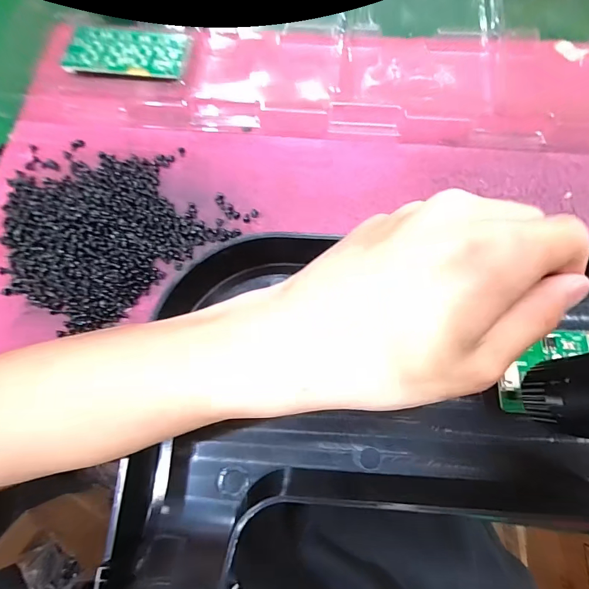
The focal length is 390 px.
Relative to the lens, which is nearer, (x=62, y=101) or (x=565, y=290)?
(x=565, y=290)

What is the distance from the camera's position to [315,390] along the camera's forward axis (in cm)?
13.7

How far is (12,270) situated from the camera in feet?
0.845

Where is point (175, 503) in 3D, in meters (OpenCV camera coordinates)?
(-0.066, 0.115, 0.214)

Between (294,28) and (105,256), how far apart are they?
0.239m

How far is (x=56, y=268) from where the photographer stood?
25.5 centimetres

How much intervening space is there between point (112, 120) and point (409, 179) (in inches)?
8.78

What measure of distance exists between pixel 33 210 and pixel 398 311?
25.7 centimetres

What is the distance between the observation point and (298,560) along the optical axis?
35.0 cm

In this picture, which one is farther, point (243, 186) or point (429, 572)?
point (429, 572)

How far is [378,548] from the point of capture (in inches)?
13.93

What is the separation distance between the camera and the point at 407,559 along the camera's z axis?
1.143 feet

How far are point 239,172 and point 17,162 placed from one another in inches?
6.42

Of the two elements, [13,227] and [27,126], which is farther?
[27,126]

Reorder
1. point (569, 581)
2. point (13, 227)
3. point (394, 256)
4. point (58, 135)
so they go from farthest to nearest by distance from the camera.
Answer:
point (569, 581) > point (58, 135) > point (13, 227) > point (394, 256)

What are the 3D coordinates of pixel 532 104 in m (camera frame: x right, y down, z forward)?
(0.173, -0.138, 0.282)

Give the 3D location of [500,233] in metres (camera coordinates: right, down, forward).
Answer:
(0.064, -0.019, 0.121)

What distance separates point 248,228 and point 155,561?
197mm

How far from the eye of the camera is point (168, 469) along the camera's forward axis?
22.1 cm

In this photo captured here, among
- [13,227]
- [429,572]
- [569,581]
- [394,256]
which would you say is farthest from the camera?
[569,581]

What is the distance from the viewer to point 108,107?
29.2 cm

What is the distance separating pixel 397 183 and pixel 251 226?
0.107 meters

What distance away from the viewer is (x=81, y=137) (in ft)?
0.951
